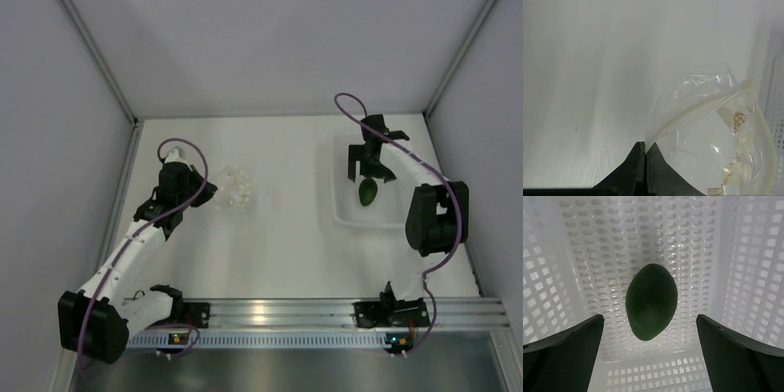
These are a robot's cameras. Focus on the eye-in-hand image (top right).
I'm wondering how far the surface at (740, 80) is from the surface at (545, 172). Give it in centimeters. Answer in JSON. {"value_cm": 37.4}
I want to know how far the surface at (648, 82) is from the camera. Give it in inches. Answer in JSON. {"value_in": 13.6}
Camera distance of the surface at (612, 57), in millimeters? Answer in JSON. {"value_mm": 315}
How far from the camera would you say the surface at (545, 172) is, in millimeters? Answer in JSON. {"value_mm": 261}
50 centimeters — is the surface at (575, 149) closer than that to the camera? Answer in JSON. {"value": true}
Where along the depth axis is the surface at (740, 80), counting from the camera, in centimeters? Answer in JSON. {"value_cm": 46.4}
